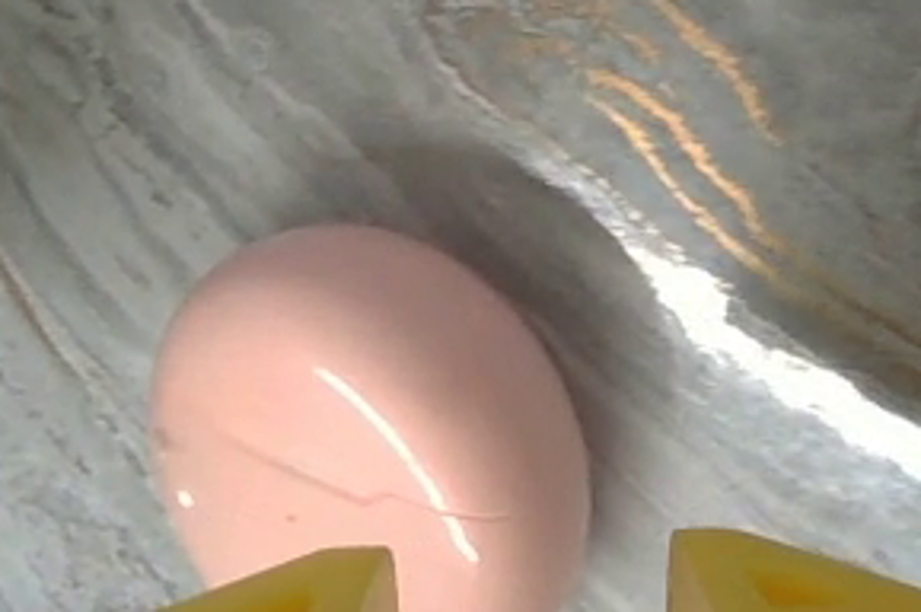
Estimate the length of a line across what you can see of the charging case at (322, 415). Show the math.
Actual span ≈ 4.7 cm
Endpoints: (172, 324), (575, 569)
Span in pixels = sqrt((575 - 172)^2 + (569 - 324)^2) = 472 px
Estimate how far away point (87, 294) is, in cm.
16.1
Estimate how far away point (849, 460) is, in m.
0.112
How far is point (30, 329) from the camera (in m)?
0.170
